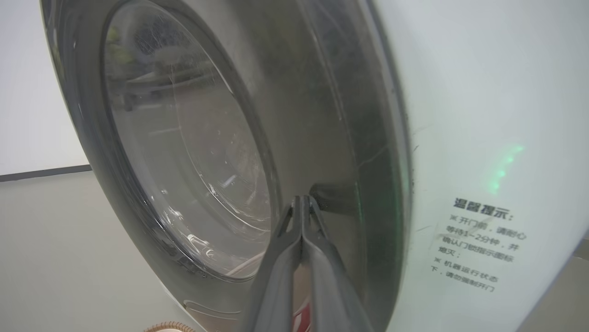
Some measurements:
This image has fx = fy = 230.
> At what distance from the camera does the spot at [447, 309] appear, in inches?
I'd say 3.9 inches.
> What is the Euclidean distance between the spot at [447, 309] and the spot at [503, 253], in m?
About 0.037 metres apart.
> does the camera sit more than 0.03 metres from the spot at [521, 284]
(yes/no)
yes
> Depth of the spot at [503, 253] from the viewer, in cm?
The camera is 8.2 centimetres from the spot at [503, 253].
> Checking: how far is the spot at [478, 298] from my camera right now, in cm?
Around 9.0 centimetres.
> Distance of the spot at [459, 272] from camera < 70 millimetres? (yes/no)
no
